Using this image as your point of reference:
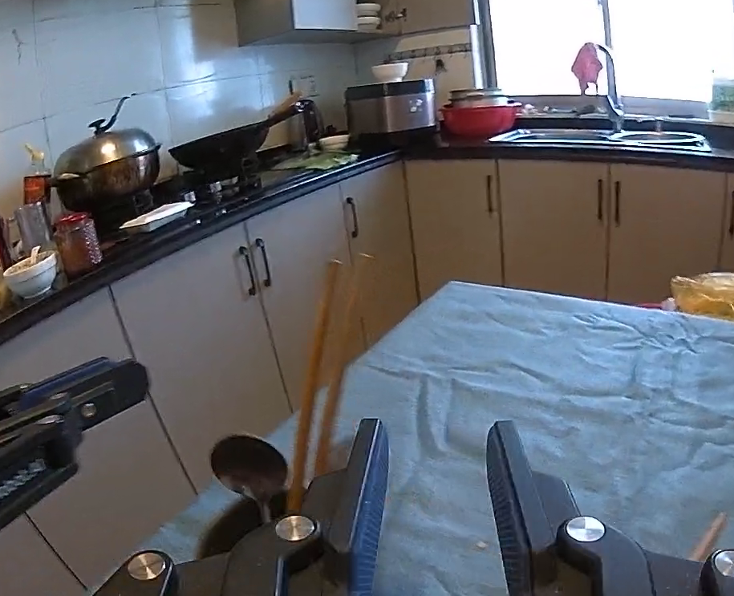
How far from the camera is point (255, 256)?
3.993 ft

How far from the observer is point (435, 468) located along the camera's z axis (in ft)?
1.234

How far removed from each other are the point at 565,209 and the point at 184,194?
112.7cm

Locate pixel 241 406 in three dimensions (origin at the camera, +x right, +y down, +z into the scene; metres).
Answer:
(-0.333, 0.278, 1.238)

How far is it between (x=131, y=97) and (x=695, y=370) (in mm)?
1613

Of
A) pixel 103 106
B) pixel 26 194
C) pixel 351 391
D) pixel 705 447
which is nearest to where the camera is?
pixel 705 447

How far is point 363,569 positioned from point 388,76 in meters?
1.768

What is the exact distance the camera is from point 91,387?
0.176m

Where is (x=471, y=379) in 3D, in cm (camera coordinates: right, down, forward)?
(10.3, 8.2, 47.8)

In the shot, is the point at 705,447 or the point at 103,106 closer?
the point at 705,447

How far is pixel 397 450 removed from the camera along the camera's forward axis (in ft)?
1.320

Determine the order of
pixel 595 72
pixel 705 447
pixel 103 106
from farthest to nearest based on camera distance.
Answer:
1. pixel 595 72
2. pixel 103 106
3. pixel 705 447

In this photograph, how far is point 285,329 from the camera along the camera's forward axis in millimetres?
1347

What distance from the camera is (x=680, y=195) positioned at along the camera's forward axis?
1211mm

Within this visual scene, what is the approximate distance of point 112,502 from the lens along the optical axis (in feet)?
3.004

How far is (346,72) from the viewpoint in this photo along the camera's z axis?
221.3 cm

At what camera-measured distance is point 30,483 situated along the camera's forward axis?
113mm

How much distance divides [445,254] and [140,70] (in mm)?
1266

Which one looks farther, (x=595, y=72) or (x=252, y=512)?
(x=595, y=72)

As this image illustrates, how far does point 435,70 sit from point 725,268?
4.907 feet

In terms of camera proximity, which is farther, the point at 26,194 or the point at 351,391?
the point at 26,194

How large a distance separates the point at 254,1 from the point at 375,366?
1.599 m

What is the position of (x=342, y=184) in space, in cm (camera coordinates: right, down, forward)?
(-7.7, -34.2, 146.1)
